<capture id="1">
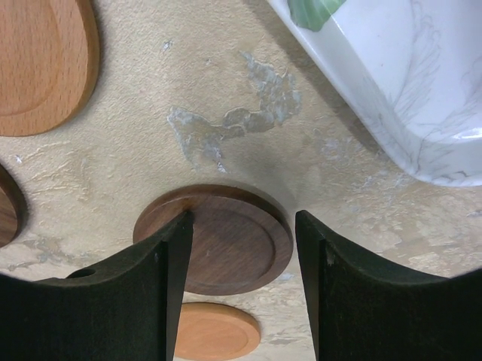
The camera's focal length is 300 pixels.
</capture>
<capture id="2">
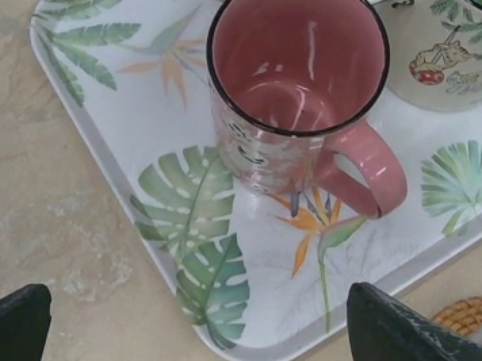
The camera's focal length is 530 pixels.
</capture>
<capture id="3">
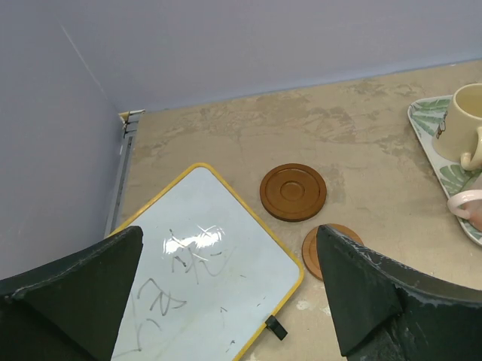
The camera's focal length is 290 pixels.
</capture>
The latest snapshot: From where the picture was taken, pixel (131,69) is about 60.6cm away.
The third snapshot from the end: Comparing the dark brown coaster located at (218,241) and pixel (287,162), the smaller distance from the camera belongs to pixel (287,162).
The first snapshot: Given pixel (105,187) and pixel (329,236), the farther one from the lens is pixel (105,187).
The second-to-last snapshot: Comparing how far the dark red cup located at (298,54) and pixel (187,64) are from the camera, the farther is pixel (187,64).
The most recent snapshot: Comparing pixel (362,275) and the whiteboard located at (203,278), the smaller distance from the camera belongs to pixel (362,275).
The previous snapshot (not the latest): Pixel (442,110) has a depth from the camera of 37.1cm.
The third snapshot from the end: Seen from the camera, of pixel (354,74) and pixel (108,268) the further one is pixel (354,74).
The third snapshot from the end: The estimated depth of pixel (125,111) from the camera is 12.1cm.
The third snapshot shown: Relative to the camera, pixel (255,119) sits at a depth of 61.1cm.
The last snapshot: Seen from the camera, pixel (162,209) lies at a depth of 35.5cm.
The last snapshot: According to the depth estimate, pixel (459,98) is 44.5cm from the camera.
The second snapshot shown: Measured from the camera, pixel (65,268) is 34.2cm away.
